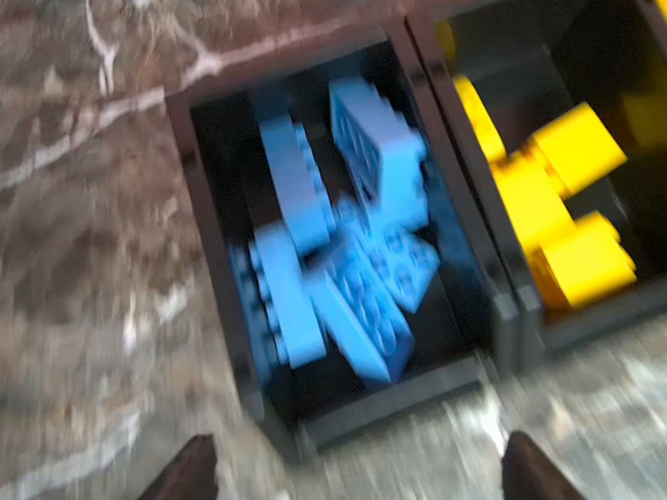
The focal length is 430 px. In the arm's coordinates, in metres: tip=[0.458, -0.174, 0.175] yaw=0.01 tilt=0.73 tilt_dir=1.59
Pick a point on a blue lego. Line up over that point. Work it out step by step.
Blue lego: pixel (301, 193)
Going straight down, the gripper lands at: (351, 383)
Offset right in the image ≈ -0.025 m
Offset up in the image ≈ 0.089 m
Image right, in the arm's axes = (cos(yaw), sin(yaw)) = (cos(0.01), sin(0.01)) = (1.000, 0.010)
Image up, in the arm's axes = (-sin(yaw), cos(yaw)) = (-0.010, 1.000)
Move = offset right × image right + offset up × image up = -0.025 × (1.000, 0.010) + 0.089 × (-0.010, 1.000) = (-0.026, 0.089) m
Goal = tip + move = (0.458, -0.174) + (-0.026, 0.089) = (0.432, -0.085) m
Distance to move = √((-0.026)² + 0.089²) = 0.093 m
Lined up before moving (within 0.02 m)? 0.093 ≥ 0.02, so no
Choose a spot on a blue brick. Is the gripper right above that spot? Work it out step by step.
Blue brick: pixel (272, 251)
Going straight down, the gripper lands at: (351, 383)
Offset right in the image ≈ -0.042 m
Offset up in the image ≈ 0.065 m
Image right, in the arm's axes = (cos(yaw), sin(yaw)) = (cos(0.01), sin(0.01)) = (1.000, 0.010)
Image up, in the arm's axes = (-sin(yaw), cos(yaw)) = (-0.010, 1.000)
Move = offset right × image right + offset up × image up = -0.042 × (1.000, 0.010) + 0.065 × (-0.010, 1.000) = (-0.043, 0.065) m
Goal = tip + move = (0.458, -0.174) + (-0.043, 0.065) = (0.415, -0.109) m
Distance to move = √((-0.043)² + 0.065²) = 0.078 m
Lined up (within 0.02 m)? 0.078 ≥ 0.02, so no
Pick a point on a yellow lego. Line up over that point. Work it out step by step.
Yellow lego: pixel (578, 151)
Going straight down, the gripper lands at: (351, 383)
Offset right in the image ≈ 0.127 m
Offset up in the image ≈ 0.117 m
Image right, in the arm's axes = (cos(yaw), sin(yaw)) = (cos(0.01), sin(0.01)) = (1.000, 0.010)
Image up, in the arm's axes = (-sin(yaw), cos(yaw)) = (-0.010, 1.000)
Move = offset right × image right + offset up × image up = 0.127 × (1.000, 0.010) + 0.117 × (-0.010, 1.000) = (0.126, 0.118) m
Goal = tip + move = (0.458, -0.174) + (0.126, 0.118) = (0.584, -0.056) m
Distance to move = √(0.126² + 0.118²) = 0.173 m
Lined up before moving (within 0.02 m)? 0.173 ≥ 0.02, so no
